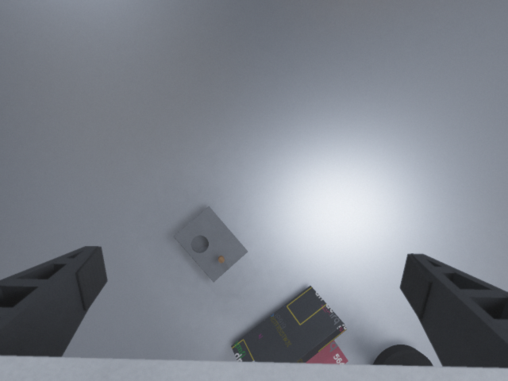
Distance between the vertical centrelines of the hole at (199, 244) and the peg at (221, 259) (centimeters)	3.2
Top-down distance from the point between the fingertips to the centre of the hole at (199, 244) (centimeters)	3.8
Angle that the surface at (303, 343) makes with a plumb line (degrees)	31
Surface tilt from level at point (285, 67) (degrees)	0
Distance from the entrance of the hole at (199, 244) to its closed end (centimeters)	0.9
